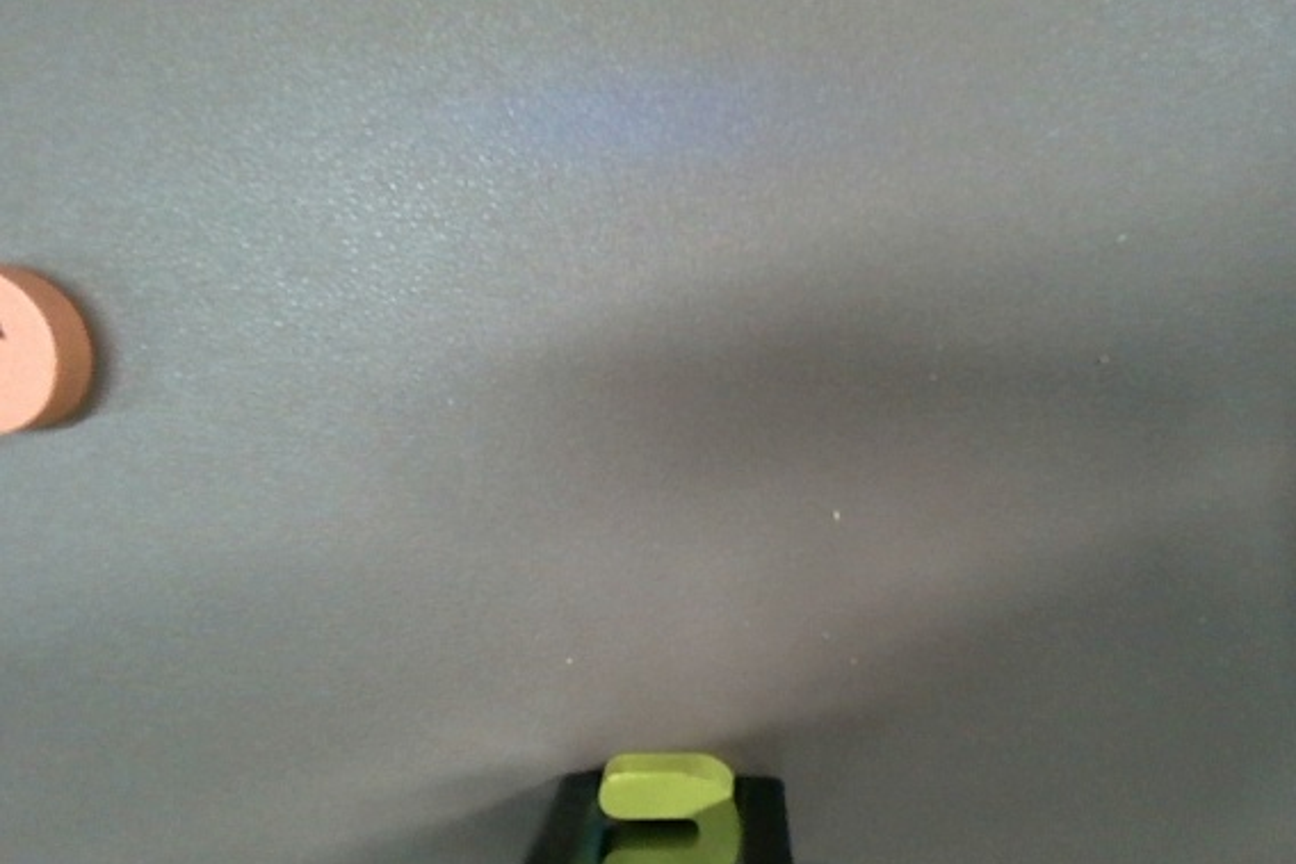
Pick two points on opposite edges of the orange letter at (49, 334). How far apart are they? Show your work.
Real size ≈ 2.3 cm
Edge pixels: (49, 279), (49, 427)
Size in pixels = 427 - 279 = 148 px
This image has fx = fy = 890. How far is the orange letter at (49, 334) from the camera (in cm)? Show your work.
Distance from the camera = focal length · real size / size in pixels = 890 · 2.3 / 148 = 13.8 cm
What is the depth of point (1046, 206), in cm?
13.7
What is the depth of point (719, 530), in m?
0.147
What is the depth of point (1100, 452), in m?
0.146
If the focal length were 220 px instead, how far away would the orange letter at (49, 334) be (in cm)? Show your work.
Distance from the camera = focal length · real size / size in pixels = 220 · 2.3 / 148 = 3.4 cm
